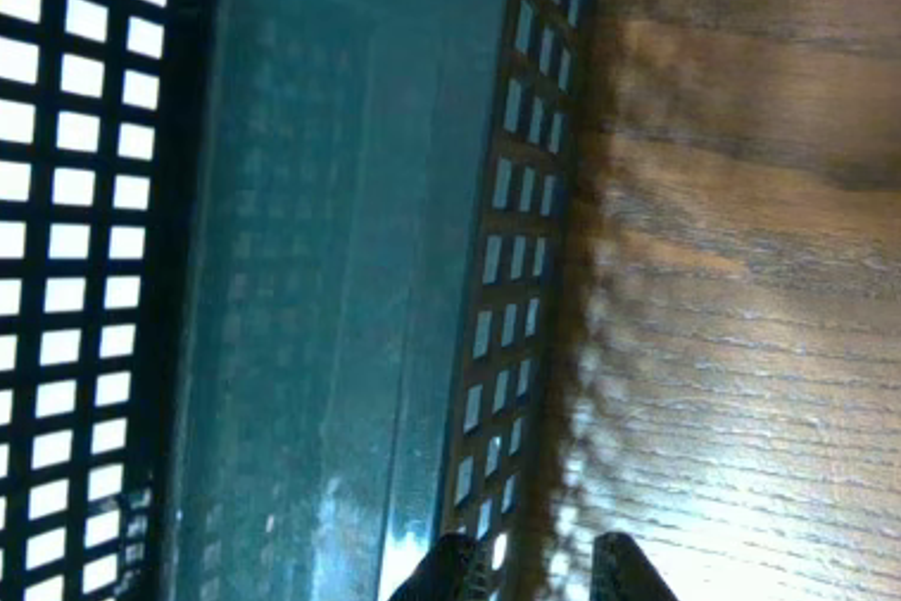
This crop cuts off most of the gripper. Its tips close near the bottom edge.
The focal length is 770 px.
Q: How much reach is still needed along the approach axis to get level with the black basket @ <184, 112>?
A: Close to 0.127 m.
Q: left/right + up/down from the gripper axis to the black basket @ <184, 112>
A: It's 0.090 m left and 0.036 m up.
